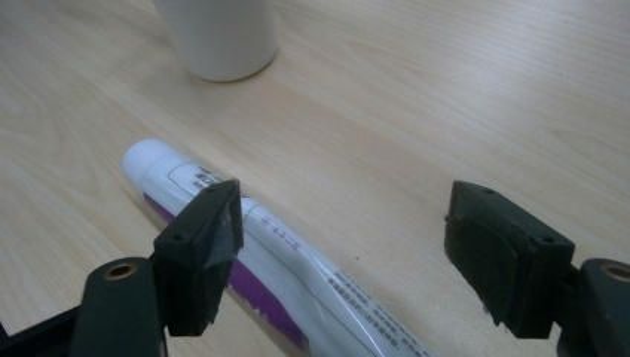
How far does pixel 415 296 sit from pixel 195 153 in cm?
14.1

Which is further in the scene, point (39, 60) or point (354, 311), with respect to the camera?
point (39, 60)

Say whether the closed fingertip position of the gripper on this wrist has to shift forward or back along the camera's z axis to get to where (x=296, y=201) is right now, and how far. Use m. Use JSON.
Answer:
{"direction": "forward", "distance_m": 0.057}

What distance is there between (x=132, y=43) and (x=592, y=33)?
34.8 cm

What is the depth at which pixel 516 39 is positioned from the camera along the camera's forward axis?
23.3 cm

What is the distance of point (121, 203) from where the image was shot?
174 millimetres

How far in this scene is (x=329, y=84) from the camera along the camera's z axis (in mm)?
217

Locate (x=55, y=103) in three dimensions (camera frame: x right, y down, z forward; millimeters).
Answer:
(-181, -53, 224)

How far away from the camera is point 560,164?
0.173m

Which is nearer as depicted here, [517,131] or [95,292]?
[95,292]

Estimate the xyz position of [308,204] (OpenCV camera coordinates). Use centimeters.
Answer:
(-0.3, 1.3, 16.8)

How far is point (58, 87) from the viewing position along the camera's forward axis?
0.234 metres

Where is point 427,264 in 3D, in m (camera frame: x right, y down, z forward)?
(0.052, 0.039, 0.147)

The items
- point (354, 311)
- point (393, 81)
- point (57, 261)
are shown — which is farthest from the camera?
point (393, 81)

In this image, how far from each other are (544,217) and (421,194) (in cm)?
5.9

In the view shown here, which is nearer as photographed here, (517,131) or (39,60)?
(517,131)

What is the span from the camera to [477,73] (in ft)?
0.705

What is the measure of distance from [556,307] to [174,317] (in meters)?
0.080

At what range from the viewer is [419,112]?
0.199 metres

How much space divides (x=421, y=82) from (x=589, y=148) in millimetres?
101

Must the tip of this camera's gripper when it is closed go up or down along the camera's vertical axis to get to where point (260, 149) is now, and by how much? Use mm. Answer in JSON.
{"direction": "up", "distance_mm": 26}

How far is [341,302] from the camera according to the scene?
10.8cm

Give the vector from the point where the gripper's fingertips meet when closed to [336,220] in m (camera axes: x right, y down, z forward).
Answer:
(0.002, 0.012, 0.049)

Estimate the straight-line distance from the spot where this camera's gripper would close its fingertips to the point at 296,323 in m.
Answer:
0.045

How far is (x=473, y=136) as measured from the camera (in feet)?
0.612

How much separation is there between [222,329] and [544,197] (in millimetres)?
168

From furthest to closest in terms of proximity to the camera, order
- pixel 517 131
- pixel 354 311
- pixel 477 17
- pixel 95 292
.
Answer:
1. pixel 477 17
2. pixel 517 131
3. pixel 354 311
4. pixel 95 292
